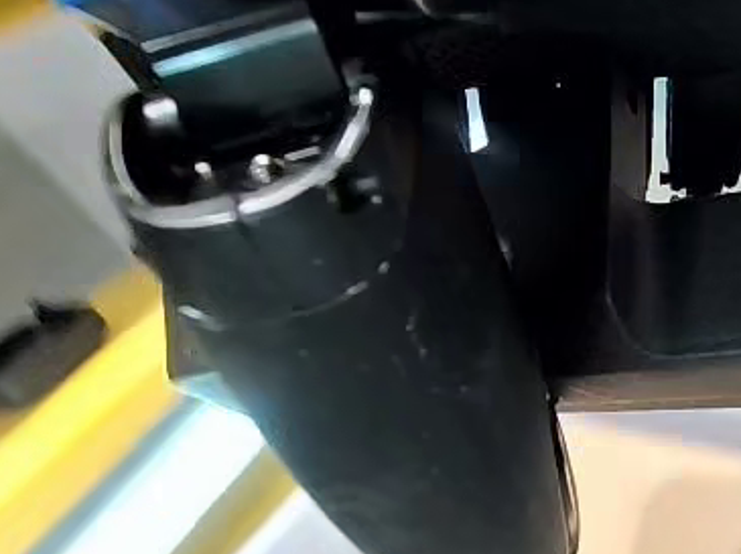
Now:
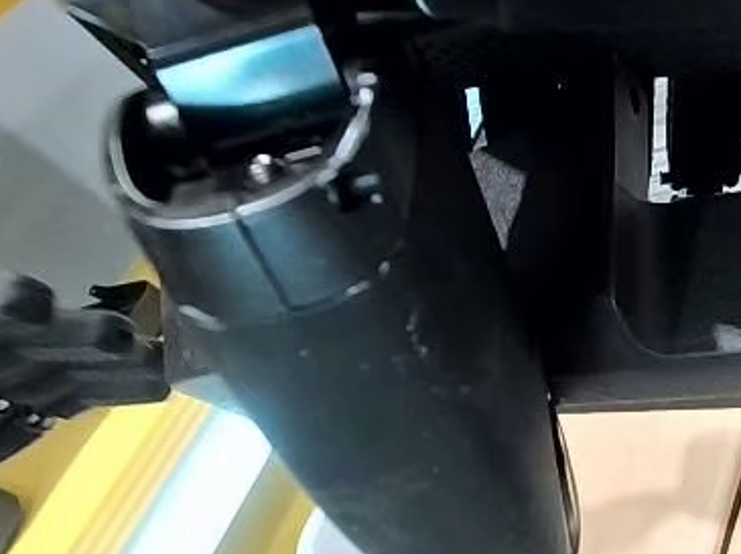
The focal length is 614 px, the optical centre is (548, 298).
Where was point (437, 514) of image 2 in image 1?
on the gripper
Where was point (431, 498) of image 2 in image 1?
on the gripper
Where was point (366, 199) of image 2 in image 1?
on the gripper
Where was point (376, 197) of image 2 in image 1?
on the gripper
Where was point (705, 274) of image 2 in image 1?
on the gripper
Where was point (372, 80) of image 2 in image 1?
on the gripper
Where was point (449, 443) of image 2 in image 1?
on the gripper
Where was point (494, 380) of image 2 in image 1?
on the gripper
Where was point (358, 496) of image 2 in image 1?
on the gripper
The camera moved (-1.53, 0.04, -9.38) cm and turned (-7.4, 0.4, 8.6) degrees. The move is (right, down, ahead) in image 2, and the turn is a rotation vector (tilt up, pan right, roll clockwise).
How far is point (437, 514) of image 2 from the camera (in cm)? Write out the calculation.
Match in image 1: it moves with the camera, so can't triangulate
Depth by eye ≈ 6.8 cm
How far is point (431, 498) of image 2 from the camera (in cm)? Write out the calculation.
Match in image 1: it moves with the camera, so can't triangulate
Depth by eye ≈ 6.7 cm
